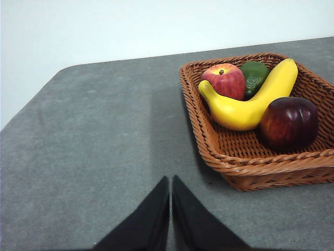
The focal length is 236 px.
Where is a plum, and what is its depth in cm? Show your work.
Position in the image: (289, 123)
Edge pixels: (288, 97), (288, 150)
Apparent size = 150 - 97 = 53 px
Real size ≈ 6.2 cm
Distance from the camera = focal length × real size / apparent size = 236 × 6.2 / 53 = 27.6 cm
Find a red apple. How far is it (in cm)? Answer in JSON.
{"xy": [225, 80], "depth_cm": 33.5}
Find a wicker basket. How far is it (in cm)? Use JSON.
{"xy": [230, 164], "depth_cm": 20.8}
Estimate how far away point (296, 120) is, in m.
0.26
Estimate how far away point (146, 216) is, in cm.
8.3
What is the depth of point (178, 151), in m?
0.32
